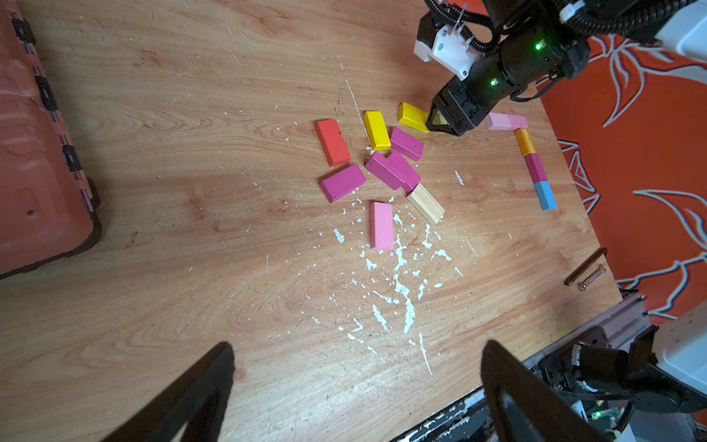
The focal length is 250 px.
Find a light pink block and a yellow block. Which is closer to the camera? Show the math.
Light pink block: at (381, 210), depth ≈ 34.4 cm
Yellow block: at (411, 115), depth ≈ 42.0 cm
Comparison: 34.4 < 42.0
Closer: light pink block
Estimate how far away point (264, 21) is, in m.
0.37
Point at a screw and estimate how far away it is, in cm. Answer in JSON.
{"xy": [600, 270], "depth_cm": 52.7}
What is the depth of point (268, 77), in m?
0.35
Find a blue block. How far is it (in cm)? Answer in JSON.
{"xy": [546, 195], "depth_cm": 50.7}
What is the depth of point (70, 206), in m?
0.19
